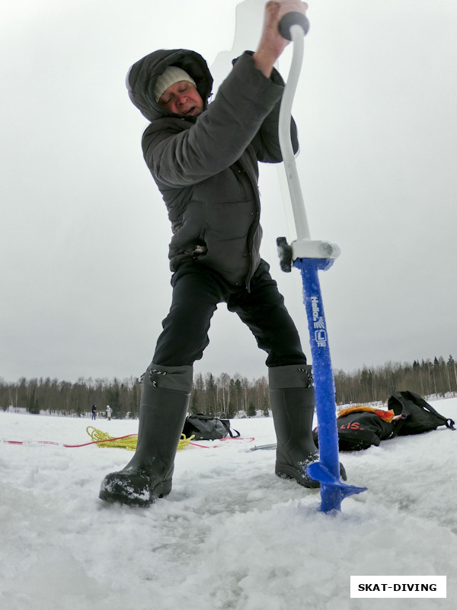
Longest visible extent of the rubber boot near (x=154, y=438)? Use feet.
1.5 ft
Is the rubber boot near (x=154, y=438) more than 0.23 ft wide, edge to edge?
yes
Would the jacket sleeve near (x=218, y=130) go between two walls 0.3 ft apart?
no
